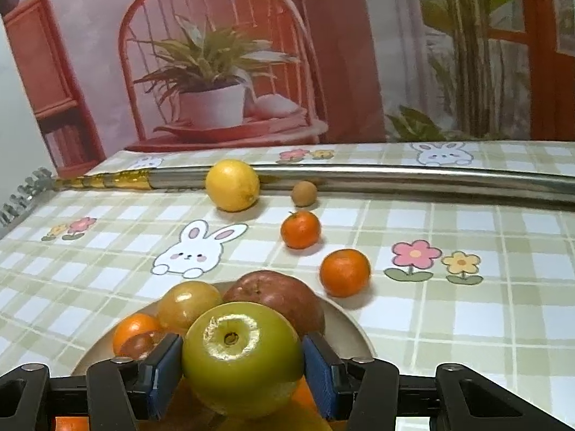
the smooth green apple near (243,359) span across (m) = 0.041
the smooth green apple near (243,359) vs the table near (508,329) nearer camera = smooth green apple
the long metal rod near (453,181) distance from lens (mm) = 350
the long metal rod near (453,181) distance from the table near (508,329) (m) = 0.174
